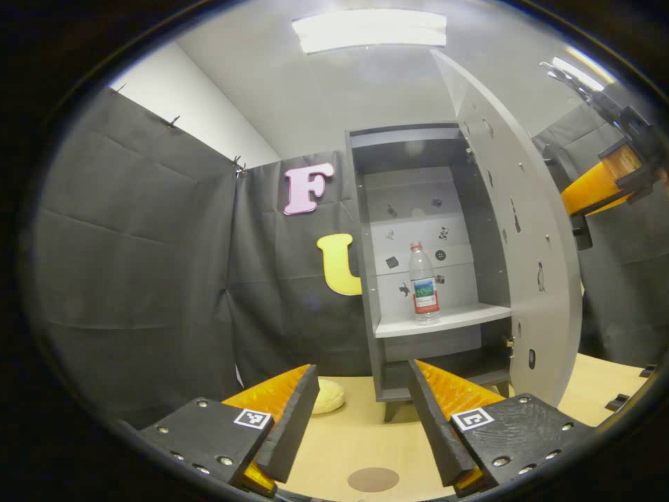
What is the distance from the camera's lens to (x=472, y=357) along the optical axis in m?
0.586

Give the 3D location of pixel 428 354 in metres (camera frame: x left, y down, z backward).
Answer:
(-0.355, 0.461, -0.710)

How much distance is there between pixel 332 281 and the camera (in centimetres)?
103.0

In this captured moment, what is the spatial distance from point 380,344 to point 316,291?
1.715 ft

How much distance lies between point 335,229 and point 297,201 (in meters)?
0.334

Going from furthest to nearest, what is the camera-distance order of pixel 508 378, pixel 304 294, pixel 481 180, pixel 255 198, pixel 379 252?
pixel 255 198 → pixel 304 294 → pixel 379 252 → pixel 481 180 → pixel 508 378

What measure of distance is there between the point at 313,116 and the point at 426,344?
2893 millimetres

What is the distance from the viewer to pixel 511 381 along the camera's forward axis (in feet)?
1.184

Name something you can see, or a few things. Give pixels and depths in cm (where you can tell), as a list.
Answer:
- grey cabinet (364, 279): 54.8 cm
- clear plastic bottle (424, 286)
- wooden table (350, 439)
- round brown coaster (373, 479)

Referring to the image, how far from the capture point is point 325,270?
41.54 inches

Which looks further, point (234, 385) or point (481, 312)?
point (234, 385)

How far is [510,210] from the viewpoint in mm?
409

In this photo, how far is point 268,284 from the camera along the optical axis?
1113 mm

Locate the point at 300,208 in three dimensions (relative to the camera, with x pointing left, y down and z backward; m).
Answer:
(0.199, -0.279, -1.238)

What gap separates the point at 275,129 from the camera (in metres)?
2.501

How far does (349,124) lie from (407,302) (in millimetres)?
2696

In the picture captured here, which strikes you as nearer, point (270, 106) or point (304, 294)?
point (304, 294)

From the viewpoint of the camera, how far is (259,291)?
3.643 feet
